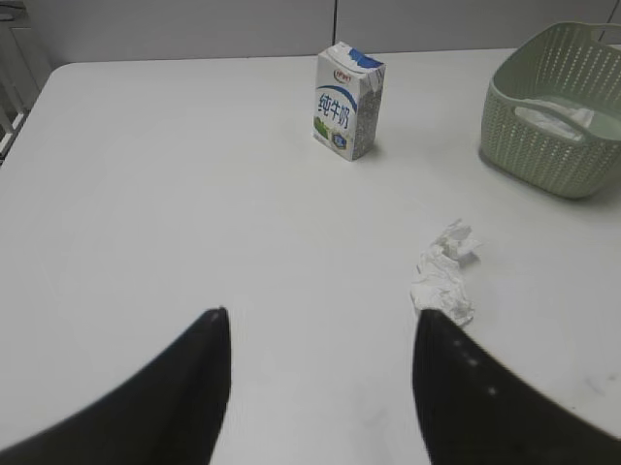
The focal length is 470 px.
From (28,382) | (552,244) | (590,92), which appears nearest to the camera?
(28,382)

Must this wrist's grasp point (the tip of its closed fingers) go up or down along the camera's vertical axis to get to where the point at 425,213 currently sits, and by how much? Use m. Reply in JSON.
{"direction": "up", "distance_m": 0.037}

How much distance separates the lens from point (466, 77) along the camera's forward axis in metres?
0.644

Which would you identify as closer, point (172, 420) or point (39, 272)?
point (172, 420)

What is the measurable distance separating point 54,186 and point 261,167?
21.2cm

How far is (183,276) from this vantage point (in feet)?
1.383

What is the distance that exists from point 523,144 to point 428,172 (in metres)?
0.097

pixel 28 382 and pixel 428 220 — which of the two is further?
pixel 428 220

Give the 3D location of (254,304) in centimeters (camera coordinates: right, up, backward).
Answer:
(-5.0, -7.4, -40.4)

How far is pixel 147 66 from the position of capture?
0.648 m

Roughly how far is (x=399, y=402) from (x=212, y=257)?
0.666 ft

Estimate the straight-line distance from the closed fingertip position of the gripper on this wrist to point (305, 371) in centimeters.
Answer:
26.0

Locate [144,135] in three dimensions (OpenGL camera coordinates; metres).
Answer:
(-0.196, 0.095, -0.552)

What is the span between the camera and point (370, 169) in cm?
52.1

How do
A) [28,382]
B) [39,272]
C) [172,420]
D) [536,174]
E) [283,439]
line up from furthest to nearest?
[536,174]
[39,272]
[28,382]
[283,439]
[172,420]

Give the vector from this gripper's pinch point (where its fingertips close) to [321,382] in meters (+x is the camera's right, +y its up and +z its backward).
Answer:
(0.004, -0.092, -0.240)

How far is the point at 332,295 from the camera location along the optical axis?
0.411m

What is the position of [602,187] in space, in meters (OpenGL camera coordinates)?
(0.284, 0.030, -0.474)

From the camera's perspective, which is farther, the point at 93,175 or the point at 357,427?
the point at 93,175

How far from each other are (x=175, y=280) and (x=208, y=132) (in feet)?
0.685

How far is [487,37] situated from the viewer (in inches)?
26.85

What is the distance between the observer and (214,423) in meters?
0.105

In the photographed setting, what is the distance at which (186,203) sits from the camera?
1.577ft

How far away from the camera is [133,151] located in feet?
1.747

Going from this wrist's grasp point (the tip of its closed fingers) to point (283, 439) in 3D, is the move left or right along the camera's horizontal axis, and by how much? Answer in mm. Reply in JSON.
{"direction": "left", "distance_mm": 23}

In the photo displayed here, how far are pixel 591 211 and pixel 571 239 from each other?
0.050 meters

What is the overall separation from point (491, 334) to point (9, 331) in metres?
0.387
